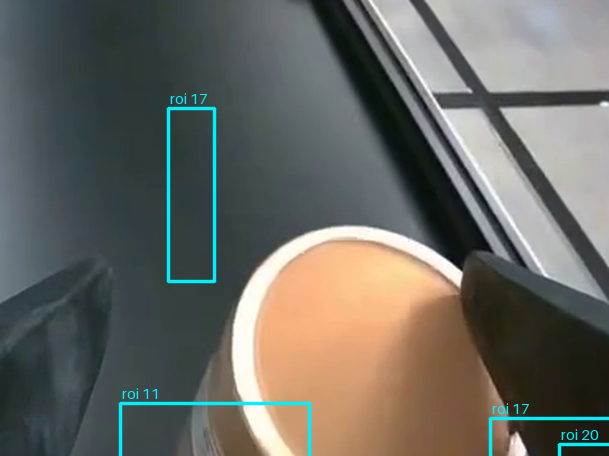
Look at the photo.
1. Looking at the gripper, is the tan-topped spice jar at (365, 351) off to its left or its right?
right
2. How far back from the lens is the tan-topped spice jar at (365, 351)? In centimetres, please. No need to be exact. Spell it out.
ten centimetres
